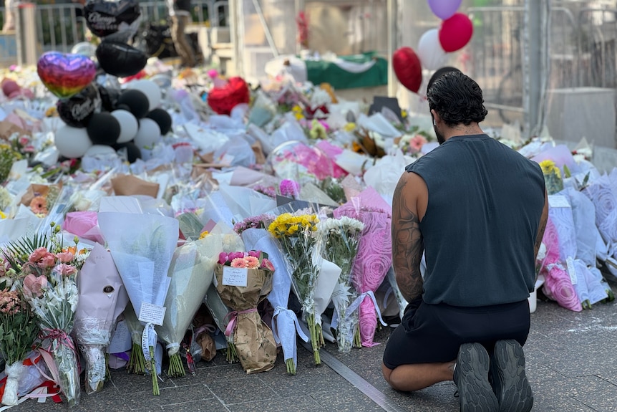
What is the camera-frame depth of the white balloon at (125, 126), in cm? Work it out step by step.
Edges: (122, 109), (129, 141)
Actual size across the view ≈ 27.4 cm
Apparent size = √((129 − 122)² + (141 − 109)²) = 33 px
Focal length ≈ 790 px
Depth = focal length × actual size ÷ apparent size = 790 × 27.4 ÷ 33 = 655.9 cm
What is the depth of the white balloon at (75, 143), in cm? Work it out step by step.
Edges: (54, 143), (92, 143)
Actual size across the view ≈ 29.9 cm
Apparent size = 92 − 54 = 38 px
Depth = focal length × actual size ÷ apparent size = 790 × 29.9 ÷ 38 = 621.6 cm
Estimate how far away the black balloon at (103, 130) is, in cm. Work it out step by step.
Edges: (86, 128), (120, 128)
Actual size across the view ≈ 27.6 cm
Apparent size = 120 − 86 = 34 px
Depth = focal length × actual size ÷ apparent size = 790 × 27.6 ÷ 34 = 641.3 cm
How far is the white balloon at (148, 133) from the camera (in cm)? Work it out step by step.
Edges: (147, 118), (147, 148)
Actual size across the view ≈ 26.8 cm
Apparent size = 148 − 118 = 30 px
Depth = focal length × actual size ÷ apparent size = 790 × 26.8 ÷ 30 = 705.7 cm
